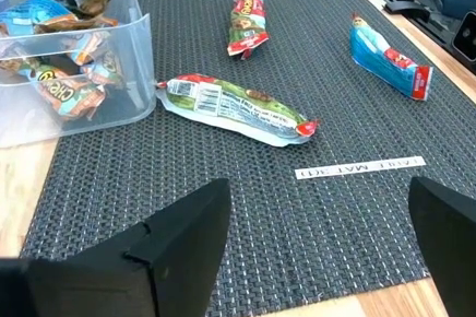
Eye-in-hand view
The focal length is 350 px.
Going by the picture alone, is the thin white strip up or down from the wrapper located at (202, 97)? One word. down
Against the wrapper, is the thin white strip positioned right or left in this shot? right
